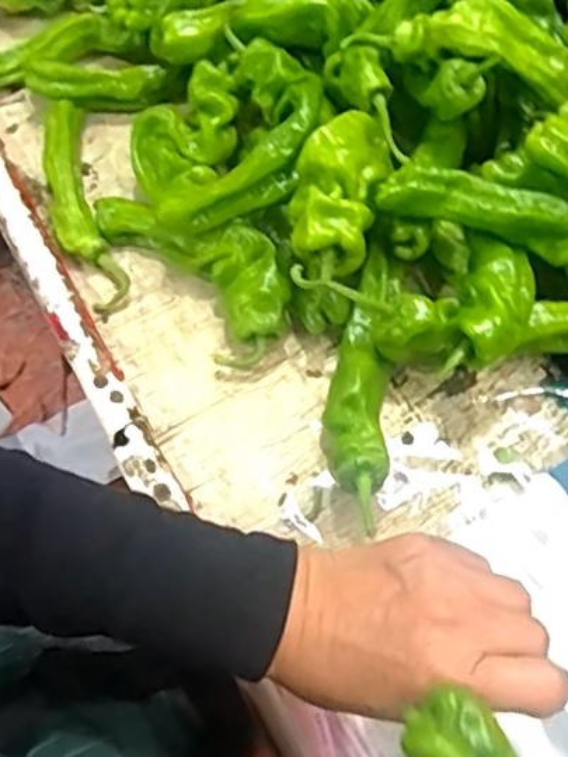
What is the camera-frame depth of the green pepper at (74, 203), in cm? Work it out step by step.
Edges: (50, 101), (106, 316)
Physical size parallel to the image plane ≈ 15.9 cm
Size in the image = √((106 − 50)² + (316 − 101)²) = 222 px
Focal length ≈ 800 px
Distance from the camera = focal length × physical size / size in the image = 800 × 15.9 / 222 = 57.3 cm
